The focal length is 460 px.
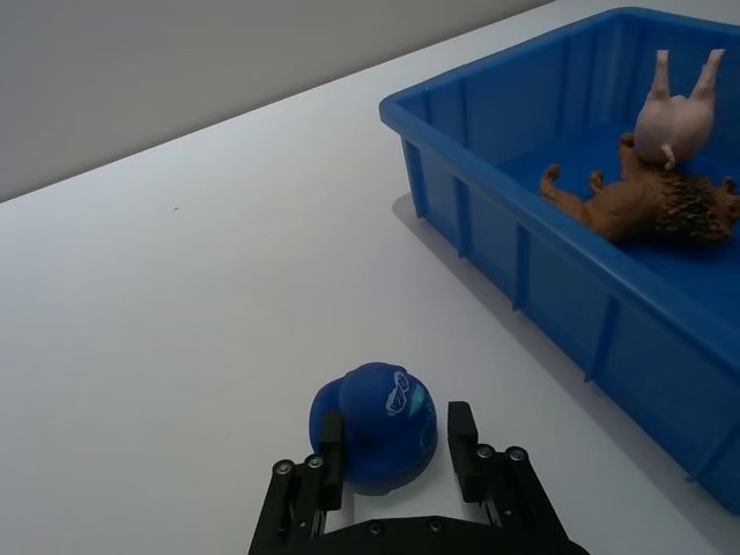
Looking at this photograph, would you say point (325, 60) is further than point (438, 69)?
Yes

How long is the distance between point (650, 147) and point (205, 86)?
1.226 ft

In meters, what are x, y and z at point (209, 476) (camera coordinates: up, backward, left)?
(-0.085, -0.187, 0.067)

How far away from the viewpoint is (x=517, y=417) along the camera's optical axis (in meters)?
0.181

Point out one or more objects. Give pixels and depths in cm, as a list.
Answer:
- small blue round toy (372, 434): 16.5 cm

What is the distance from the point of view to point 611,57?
0.916 ft

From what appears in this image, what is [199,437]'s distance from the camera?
0.201 meters

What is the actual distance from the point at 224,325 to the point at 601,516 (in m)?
0.188

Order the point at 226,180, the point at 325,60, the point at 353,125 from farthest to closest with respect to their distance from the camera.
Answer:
the point at 325,60
the point at 353,125
the point at 226,180

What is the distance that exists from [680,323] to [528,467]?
66 mm

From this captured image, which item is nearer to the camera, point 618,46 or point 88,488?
point 88,488

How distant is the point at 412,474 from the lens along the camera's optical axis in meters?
0.171

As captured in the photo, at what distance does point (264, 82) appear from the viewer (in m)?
0.445

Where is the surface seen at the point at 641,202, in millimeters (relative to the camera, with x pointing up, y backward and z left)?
(31, -206, -123)

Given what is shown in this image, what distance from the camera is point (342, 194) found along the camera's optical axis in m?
0.310

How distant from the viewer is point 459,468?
0.152 metres

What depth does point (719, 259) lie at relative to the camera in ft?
0.682

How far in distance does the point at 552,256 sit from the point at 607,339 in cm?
3.5
